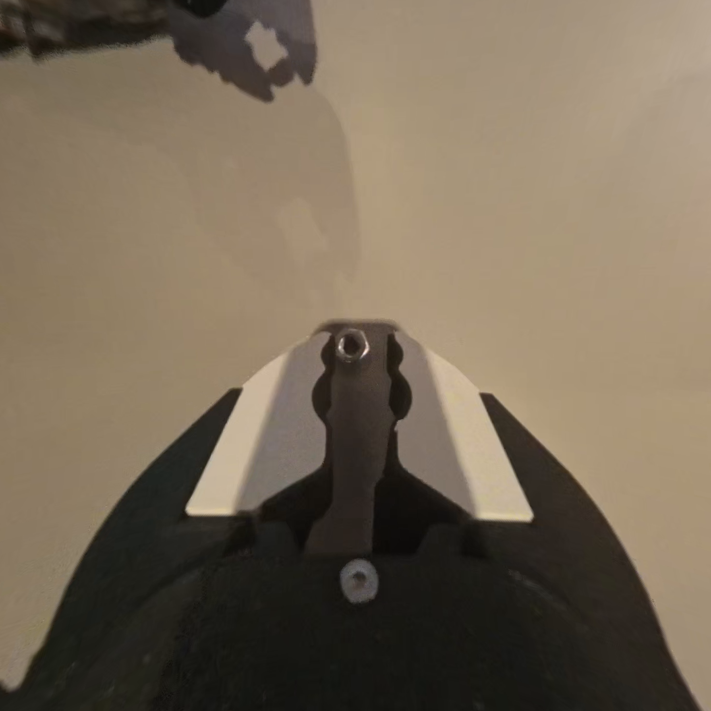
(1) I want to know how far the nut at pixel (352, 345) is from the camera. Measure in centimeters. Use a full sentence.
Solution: The z-distance from the camera to the nut at pixel (352, 345) is 16.5 cm.
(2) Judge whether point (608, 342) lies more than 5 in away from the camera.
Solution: yes
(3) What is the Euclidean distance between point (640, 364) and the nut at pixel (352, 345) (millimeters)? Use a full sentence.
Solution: Going straight from point (640, 364) to the nut at pixel (352, 345) covers 138 mm.
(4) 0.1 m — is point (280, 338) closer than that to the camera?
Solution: no
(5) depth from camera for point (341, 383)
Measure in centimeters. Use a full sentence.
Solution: From the lens, point (341, 383) is about 16.3 cm away.
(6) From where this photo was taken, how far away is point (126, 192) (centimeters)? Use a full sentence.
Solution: In camera coordinates, point (126, 192) has a depth of 20.2 cm.
